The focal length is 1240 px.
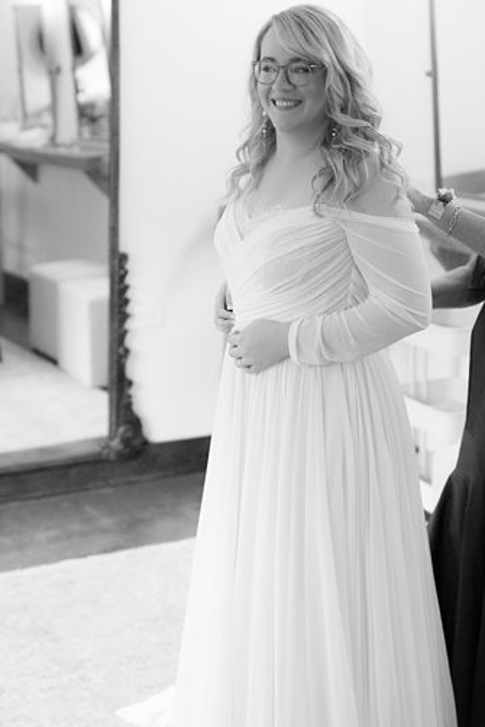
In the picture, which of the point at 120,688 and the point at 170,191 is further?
the point at 170,191

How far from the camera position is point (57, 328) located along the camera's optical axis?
4484 mm

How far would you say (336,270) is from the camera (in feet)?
7.06

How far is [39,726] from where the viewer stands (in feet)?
9.54

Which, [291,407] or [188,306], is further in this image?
[188,306]

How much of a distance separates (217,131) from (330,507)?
2745 millimetres

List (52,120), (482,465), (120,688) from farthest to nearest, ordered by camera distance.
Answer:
(52,120), (120,688), (482,465)

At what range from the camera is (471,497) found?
2.57 m

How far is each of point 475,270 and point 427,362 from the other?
1532mm

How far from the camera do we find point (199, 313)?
475 cm

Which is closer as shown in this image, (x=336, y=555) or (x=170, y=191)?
(x=336, y=555)

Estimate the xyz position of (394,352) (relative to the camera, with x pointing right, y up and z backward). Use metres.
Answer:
(0.51, 0.04, -4.12)

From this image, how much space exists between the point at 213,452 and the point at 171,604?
1.37 m

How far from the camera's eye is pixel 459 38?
13.7ft

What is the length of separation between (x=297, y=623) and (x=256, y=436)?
33 cm

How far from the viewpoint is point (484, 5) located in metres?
3.99

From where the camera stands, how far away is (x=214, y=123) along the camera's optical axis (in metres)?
4.64

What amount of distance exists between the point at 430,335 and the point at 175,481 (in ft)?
4.16

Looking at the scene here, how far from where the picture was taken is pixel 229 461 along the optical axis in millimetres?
2259

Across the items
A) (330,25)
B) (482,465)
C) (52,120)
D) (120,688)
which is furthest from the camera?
(52,120)

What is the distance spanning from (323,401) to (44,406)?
8.31ft

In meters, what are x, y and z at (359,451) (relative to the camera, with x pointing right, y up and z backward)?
(0.21, -0.15, -2.18)

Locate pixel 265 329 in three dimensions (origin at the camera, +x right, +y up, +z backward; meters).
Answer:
(0.04, 0.06, -2.15)
